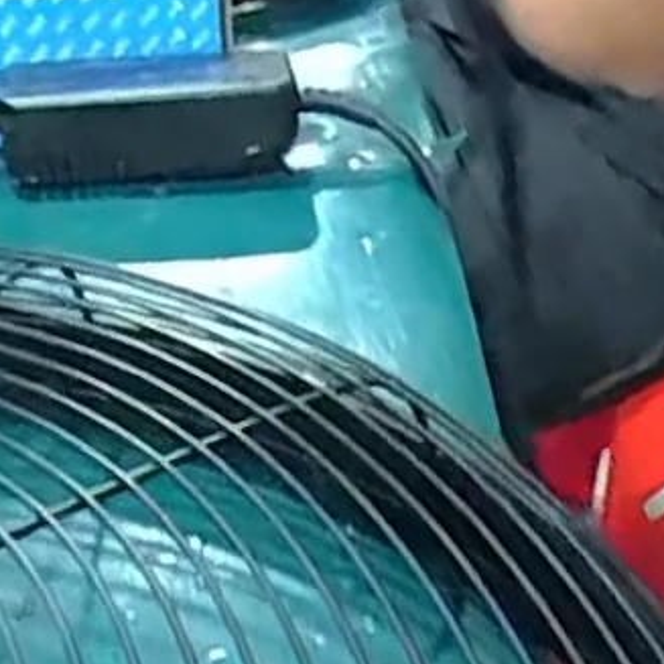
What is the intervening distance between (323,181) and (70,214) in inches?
3.97

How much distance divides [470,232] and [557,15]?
0.650 metres

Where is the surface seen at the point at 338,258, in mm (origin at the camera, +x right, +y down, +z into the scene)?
(2, -26, 457)

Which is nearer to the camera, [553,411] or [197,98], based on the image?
[197,98]

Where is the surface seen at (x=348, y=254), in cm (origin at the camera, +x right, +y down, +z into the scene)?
(0.6, -2.8, 45.9)

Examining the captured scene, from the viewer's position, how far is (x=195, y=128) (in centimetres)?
50.0

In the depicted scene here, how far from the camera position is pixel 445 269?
1.490 ft

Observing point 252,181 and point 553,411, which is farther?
point 553,411

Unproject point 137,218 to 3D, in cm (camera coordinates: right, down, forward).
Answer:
(-7.6, -4.4, 49.8)

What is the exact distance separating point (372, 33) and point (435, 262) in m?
0.249

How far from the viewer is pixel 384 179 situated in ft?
1.679

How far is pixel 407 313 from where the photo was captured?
43.5cm

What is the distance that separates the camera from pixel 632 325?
2.974 ft

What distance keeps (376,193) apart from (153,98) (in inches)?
3.70

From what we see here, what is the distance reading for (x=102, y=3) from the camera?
0.522 m

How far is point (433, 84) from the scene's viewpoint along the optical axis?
80.1 centimetres

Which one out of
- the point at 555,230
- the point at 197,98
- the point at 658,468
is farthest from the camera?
the point at 658,468

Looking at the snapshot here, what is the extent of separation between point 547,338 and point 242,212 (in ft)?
1.443

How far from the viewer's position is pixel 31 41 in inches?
20.60

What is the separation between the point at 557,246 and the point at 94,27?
0.436m

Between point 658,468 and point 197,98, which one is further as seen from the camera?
point 658,468

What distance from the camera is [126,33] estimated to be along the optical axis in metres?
0.531

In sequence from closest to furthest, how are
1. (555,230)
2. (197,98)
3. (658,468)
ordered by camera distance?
(197,98)
(555,230)
(658,468)
